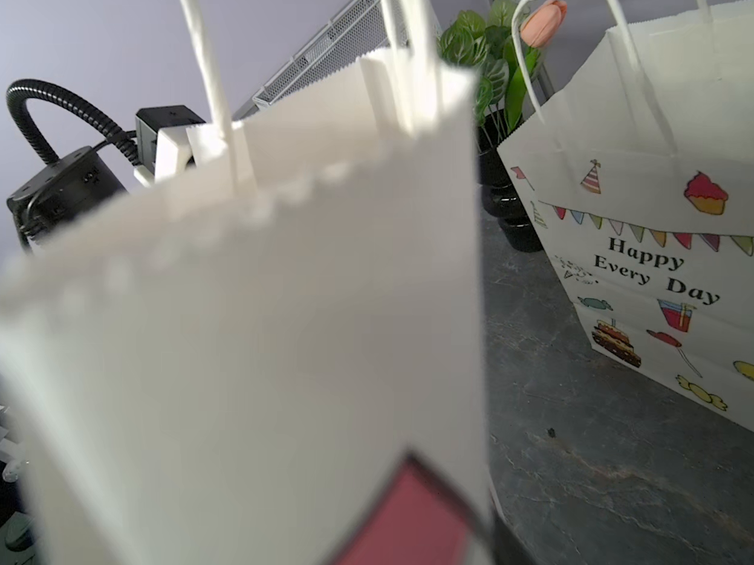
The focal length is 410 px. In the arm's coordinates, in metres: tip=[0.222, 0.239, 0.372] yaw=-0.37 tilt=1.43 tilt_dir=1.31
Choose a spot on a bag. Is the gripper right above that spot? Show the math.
Bag: pixel (711, 175)
Spot straight below the gripper: (340, 511)
Error right in the image ≈ 0.162 m
Error up in the image ≈ 0.156 m
Image right, in the arm's axes = (cos(yaw), sin(yaw)) = (cos(-0.37), sin(-0.37)) = (0.932, -0.362)
Image up, in the arm's axes = (-sin(yaw), cos(yaw)) = (0.362, 0.932)
Move = error right * image right + error up * image up = 0.162 * (0.932, -0.362) + 0.156 * (0.362, 0.932) = (0.207, 0.087) m
Goal = tip + move = (0.222, 0.239) + (0.207, 0.087) = (0.429, 0.326) m
Distance to move = sqrt(0.207^2 + 0.087^2) = 0.225 m
Lined up (within 0.02 m)? 0.225 >= 0.02, so no
